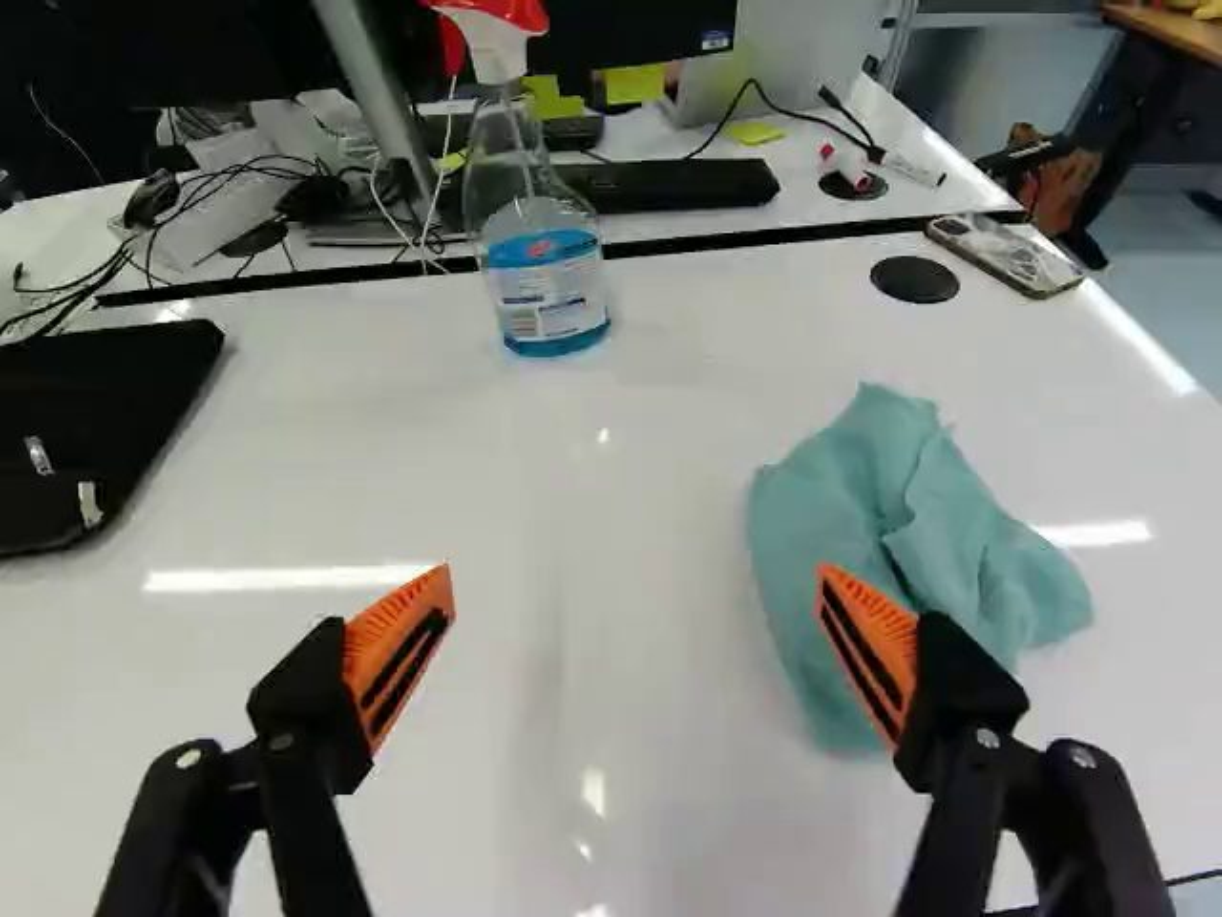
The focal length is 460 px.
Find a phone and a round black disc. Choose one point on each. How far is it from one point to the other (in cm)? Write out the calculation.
Phone: at (1009, 253), depth ≈ 50.1 cm
Round black disc: at (915, 279), depth ≈ 49.4 cm
Difference in the image plane ≈ 11.7 cm
Depth difference = 50.1 − 49.4 = 0.7 cm
Total distance = √(difference in the image plane² + depth difference²) = √(11.7² + 0.7²) = 11.7 cm
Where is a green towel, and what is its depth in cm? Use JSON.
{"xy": [881, 518], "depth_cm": 28.9}
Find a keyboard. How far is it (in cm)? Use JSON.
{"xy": [669, 186], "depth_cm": 59.2}
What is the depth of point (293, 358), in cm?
46.8
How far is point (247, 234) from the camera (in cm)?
61.6
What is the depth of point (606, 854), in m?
0.21
